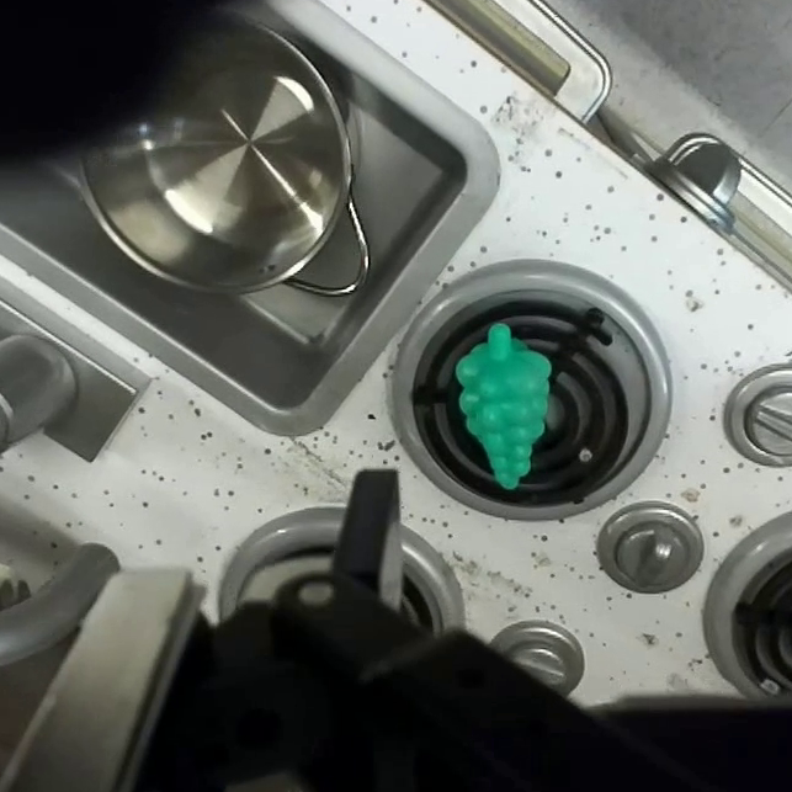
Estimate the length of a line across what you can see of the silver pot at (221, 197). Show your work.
True size ≈ 12.2 cm
Edges: (169, 278), (335, 99)
Apparent size = sqrt((335 - 169)^2 + (278 - 99)^2) = 244 px
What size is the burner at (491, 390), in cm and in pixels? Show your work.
True size ≈ 12.9 cm
Edges: (393, 390), (669, 390)
Apparent size = 669 - 393 = 276 px
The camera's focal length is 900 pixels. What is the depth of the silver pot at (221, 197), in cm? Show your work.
Distance = focal length * true size / apparent size = 900 * 12.2 / 244 = 45.0 cm
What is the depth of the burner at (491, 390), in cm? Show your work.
Distance = focal length * true size / apparent size = 900 * 12.9 / 276 = 42.1 cm
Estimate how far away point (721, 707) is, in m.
0.097
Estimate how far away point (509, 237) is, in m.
0.410
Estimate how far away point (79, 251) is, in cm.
45.4
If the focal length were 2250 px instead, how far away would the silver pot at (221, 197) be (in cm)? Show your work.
Distance = focal length * true size / apparent size = 2250 * 12.2 / 244 = 112.5 cm
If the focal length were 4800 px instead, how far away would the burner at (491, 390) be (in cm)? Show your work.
Distance = focal length * true size / apparent size = 4800 * 12.9 / 276 = 224.3 cm
